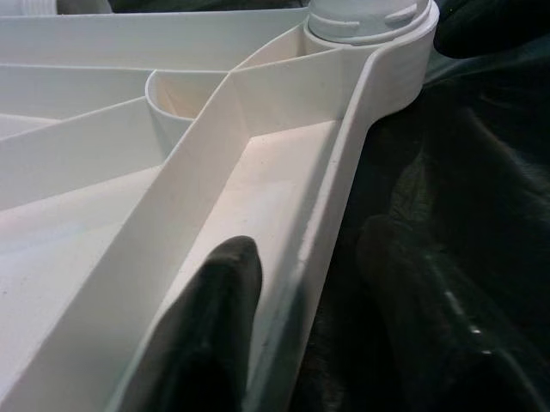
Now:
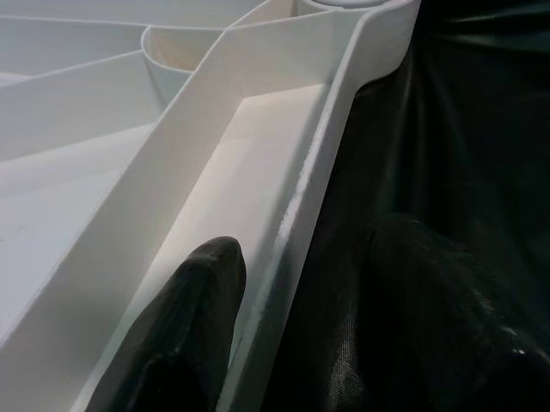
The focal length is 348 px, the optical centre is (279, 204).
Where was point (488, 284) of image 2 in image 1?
on the gripper
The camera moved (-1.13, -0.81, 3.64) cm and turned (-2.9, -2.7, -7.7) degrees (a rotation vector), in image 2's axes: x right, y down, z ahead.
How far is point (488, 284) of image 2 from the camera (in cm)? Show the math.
Match in image 1: it moves with the camera, so can't triangulate
Depth ≈ 6.5 cm
